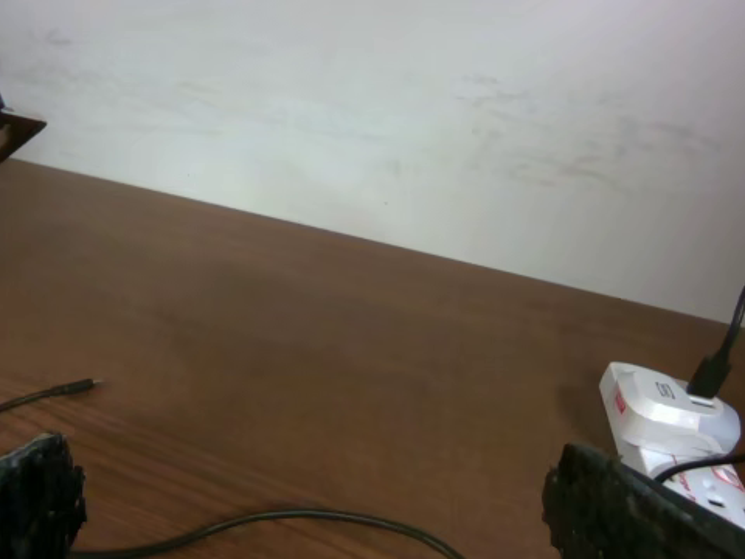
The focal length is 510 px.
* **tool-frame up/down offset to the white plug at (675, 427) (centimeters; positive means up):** -14.5
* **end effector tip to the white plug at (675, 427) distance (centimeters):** 32.0
